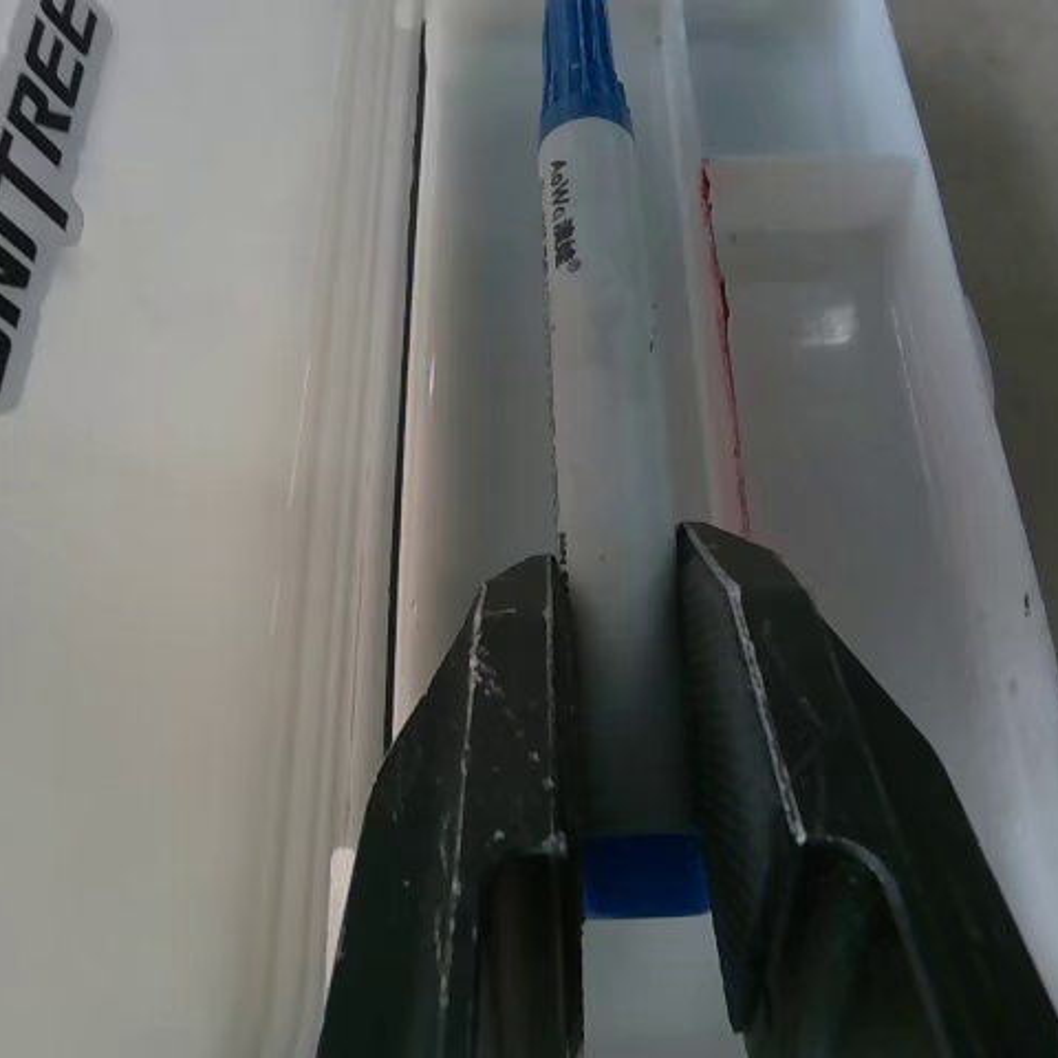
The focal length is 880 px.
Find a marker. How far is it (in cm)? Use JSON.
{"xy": [609, 384], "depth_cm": 10.1}
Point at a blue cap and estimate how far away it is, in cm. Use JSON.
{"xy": [583, 87], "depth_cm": 12.1}
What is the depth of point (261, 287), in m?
0.14
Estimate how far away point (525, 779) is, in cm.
6.2
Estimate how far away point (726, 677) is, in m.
0.07
